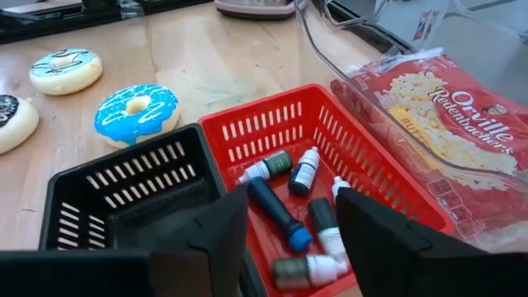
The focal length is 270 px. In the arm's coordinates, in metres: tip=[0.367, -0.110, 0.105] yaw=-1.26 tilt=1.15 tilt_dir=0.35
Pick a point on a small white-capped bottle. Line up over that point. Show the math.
Small white-capped bottle: pixel (308, 271)
Going straight down, the gripper lands at: (291, 274)
Offset right in the picture ≈ 0.011 m
Offset up in the picture ≈ 0.003 m
Picture right, in the arm's axes = (cos(yaw), sin(yaw)) = (cos(-1.26), sin(-1.26)) = (0.306, -0.952)
Picture up, in the arm's axes = (-sin(yaw), cos(yaw)) = (0.952, 0.306)
Move = offset right · picture right + offset up · picture up = 0.011 · (0.306, -0.952) + 0.003 · (0.952, 0.306) = (0.006, -0.010) m
New position = tip + move = (0.367, -0.110) + (0.006, -0.010) = (0.373, -0.120) m
Length of the move = √(0.006² + (-0.010)²) = 0.012 m
Already lined up (within 0.02 m)? 0.012 < 0.02, so yes
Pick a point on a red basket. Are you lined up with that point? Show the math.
Red basket: pixel (298, 120)
Going straight down, the gripper lands at: (291, 274)
Offset right in the picture ≈ 0.014 m
Offset up in the picture ≈ 0.133 m
Picture right, in the arm's axes = (cos(yaw), sin(yaw)) = (cos(-1.26), sin(-1.26)) = (0.306, -0.952)
Picture up, in the arm's axes = (-sin(yaw), cos(yaw)) = (0.952, 0.306)
Move = offset right · picture right + offset up · picture up = 0.014 · (0.306, -0.952) + 0.133 · (0.952, 0.306) = (0.131, 0.027) m
New position = tip + move = (0.367, -0.110) + (0.131, 0.027) = (0.498, -0.083) m
Length of the move = √(0.131² + 0.027²) = 0.134 m
Lined up (within 0.02 m)? 0.134 ≥ 0.02, so no
